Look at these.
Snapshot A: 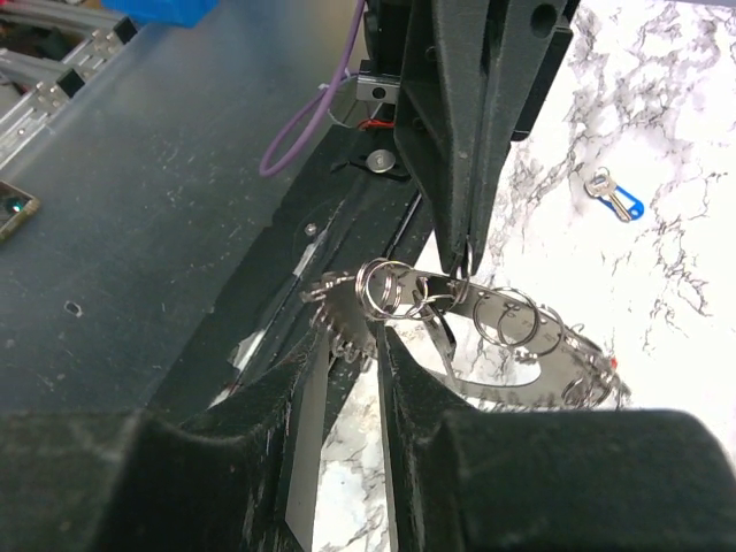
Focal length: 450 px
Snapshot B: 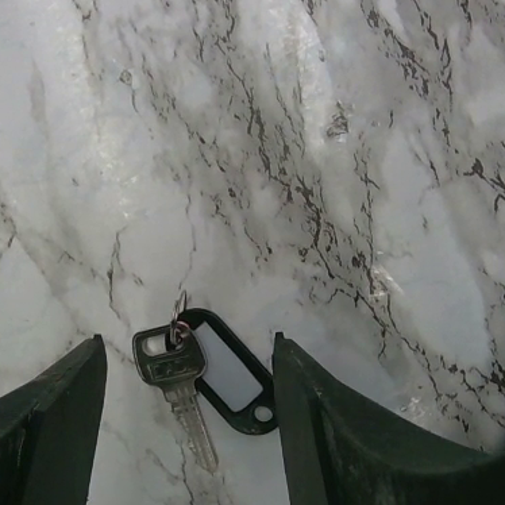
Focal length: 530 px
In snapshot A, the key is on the right.
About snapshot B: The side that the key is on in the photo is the left.
